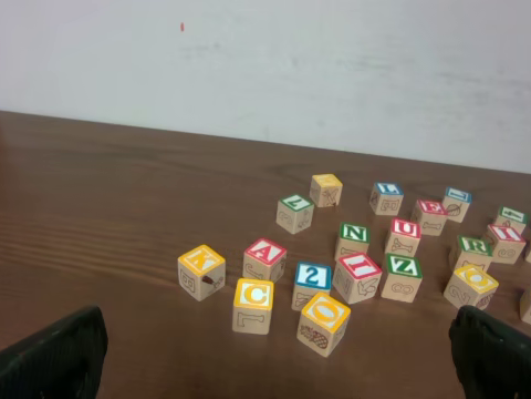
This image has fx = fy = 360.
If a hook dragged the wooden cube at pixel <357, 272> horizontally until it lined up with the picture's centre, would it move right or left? Left.
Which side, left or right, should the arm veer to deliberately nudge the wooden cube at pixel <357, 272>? Right.
